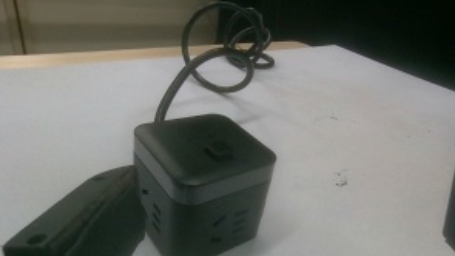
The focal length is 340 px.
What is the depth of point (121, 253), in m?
0.07
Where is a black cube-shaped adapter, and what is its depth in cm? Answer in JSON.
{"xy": [204, 164], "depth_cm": 15.7}
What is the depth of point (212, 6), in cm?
38.3
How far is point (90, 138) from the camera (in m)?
0.26
